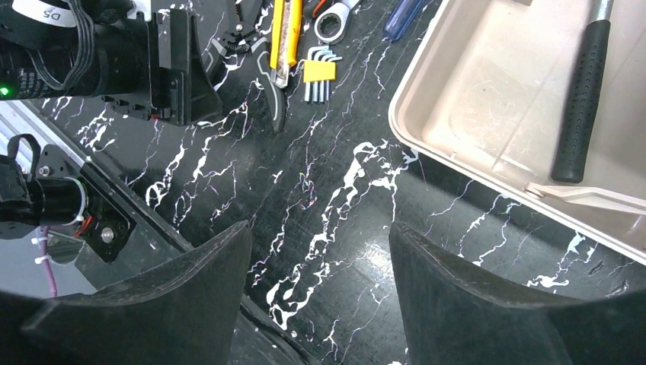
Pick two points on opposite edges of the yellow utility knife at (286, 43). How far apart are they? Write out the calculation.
Physical size ≈ 2.7 cm
Edge pixels: (272, 42), (297, 44)
Size in the image = sqrt((297 - 272)^2 + (44 - 42)^2) = 25 px
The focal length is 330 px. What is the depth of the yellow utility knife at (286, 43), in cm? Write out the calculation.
Distance from the camera = focal length * physical size / size in the image = 330 * 2.7 / 25 = 35.6 cm
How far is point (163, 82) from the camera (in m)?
0.297
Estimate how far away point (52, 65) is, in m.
0.222
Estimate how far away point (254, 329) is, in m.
0.365
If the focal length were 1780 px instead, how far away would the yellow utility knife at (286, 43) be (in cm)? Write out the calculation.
Distance from the camera = focal length * physical size / size in the image = 1780 * 2.7 / 25 = 192.2 cm
